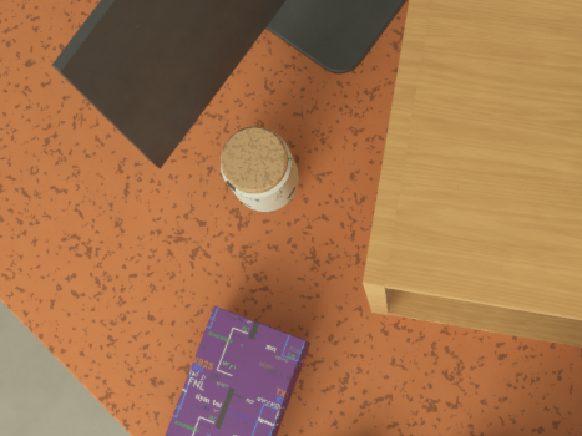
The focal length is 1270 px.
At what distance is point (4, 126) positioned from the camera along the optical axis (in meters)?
1.308

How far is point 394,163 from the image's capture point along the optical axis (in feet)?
3.113

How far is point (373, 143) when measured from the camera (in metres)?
1.272

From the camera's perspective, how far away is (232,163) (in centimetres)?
116.6

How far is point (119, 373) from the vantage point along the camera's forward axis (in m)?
1.261

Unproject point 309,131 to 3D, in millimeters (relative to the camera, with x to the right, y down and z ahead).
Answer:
(19, -88, 1280)

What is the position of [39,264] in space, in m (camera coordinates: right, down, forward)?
(-0.256, 0.048, 1.283)

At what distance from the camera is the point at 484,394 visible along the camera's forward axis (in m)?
1.228

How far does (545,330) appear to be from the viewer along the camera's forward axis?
3.989ft

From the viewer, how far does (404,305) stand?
4.037 feet

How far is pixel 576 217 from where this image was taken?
0.932 meters
